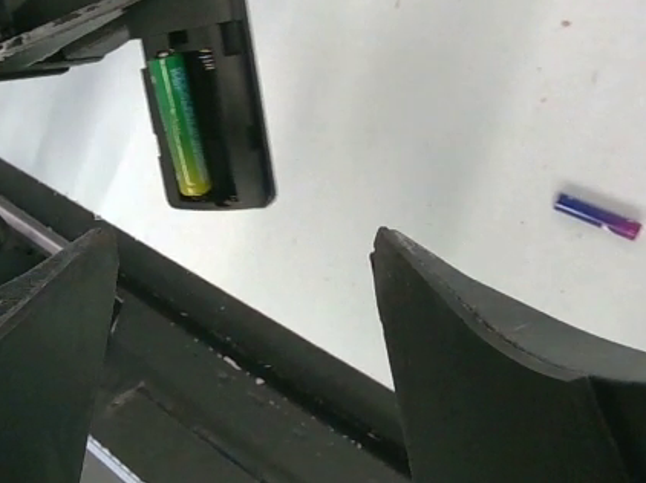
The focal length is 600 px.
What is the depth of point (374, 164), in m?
0.399
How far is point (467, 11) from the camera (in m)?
0.381
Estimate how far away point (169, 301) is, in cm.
47.3
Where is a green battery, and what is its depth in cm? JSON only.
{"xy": [169, 72], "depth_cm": 17.5}
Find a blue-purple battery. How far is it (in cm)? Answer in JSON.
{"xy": [620, 225], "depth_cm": 31.9}
